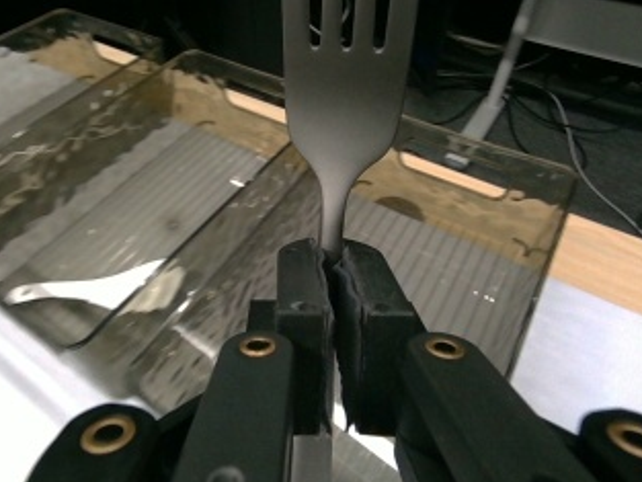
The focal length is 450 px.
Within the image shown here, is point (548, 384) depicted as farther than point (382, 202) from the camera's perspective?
No

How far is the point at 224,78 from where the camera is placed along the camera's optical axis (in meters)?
0.394

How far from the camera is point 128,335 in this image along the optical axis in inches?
9.41

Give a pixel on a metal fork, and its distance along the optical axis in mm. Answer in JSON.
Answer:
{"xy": [345, 87], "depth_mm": 92}

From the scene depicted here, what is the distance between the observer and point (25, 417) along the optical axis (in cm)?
25.7

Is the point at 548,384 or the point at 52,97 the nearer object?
the point at 548,384

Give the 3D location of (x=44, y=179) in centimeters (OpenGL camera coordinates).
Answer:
(-22.4, 5.0, -34.1)

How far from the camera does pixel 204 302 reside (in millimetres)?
289

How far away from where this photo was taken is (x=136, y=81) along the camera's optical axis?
1.268ft

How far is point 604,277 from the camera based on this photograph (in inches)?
14.02

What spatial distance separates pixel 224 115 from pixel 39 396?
0.281 meters

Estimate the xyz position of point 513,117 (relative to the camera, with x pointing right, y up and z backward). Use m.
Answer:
(0.648, 0.417, -1.571)

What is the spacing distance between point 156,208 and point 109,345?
16.6cm

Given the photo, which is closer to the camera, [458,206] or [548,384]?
[548,384]

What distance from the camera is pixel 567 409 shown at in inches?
10.84

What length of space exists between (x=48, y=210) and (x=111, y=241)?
0.218ft

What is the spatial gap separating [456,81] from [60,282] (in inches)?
65.69

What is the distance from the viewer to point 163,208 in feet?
1.207
